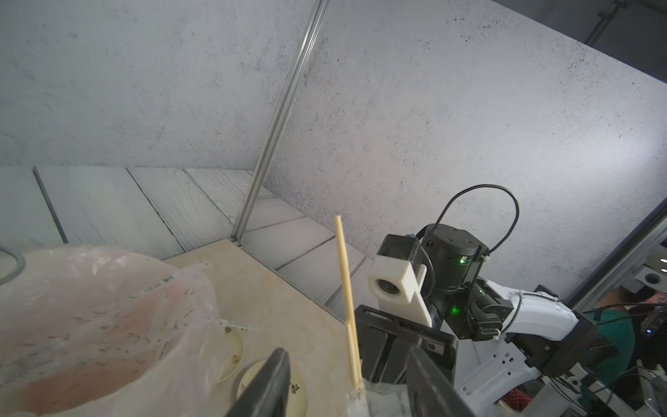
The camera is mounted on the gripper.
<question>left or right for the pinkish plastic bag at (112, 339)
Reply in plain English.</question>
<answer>The lateral correction needed for the pinkish plastic bag at (112, 339) is to the left.</answer>
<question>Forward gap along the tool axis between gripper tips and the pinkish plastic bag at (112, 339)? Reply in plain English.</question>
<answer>Looking down the gripper's axis, the fingertips are behind the pinkish plastic bag at (112, 339) by 4.9 inches.</answer>
